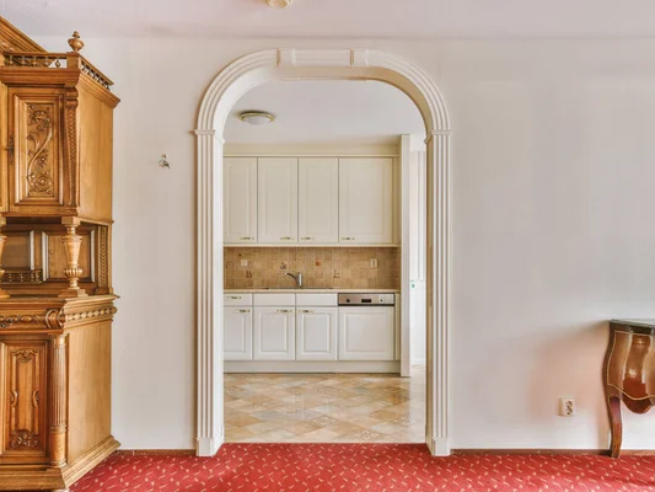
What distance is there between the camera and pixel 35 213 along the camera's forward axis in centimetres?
250

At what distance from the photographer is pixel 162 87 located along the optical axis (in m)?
2.95

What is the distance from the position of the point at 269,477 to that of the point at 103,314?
4.52 ft

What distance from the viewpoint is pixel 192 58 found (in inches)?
116

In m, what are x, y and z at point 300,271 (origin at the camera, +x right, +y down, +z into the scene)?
(-0.35, 0.33, 5.91)

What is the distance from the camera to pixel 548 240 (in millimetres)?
2875

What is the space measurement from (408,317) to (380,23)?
3384 millimetres

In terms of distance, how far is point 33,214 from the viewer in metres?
2.49

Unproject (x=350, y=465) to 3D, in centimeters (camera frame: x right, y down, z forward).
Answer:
(14, 133, 275)

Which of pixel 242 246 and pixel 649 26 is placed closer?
pixel 649 26

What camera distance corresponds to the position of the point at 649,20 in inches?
104

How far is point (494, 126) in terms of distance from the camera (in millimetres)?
2885

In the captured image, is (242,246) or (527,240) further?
(242,246)

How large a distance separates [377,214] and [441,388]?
3.05m

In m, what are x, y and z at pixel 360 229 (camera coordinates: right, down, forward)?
(0.41, -0.21, 5.63)

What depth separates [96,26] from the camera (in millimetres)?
2789

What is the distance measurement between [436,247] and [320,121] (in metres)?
2.38

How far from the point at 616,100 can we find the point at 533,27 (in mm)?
718

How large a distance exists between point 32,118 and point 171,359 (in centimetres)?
159

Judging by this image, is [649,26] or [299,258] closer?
[649,26]

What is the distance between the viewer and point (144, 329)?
2923 mm
